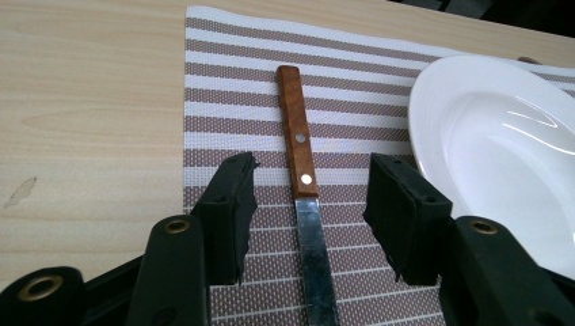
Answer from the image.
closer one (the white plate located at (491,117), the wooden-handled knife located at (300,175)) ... wooden-handled knife
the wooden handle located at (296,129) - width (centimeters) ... 1.4
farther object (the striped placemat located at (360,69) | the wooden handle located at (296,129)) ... striped placemat
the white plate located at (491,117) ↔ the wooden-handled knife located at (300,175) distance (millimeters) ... 171
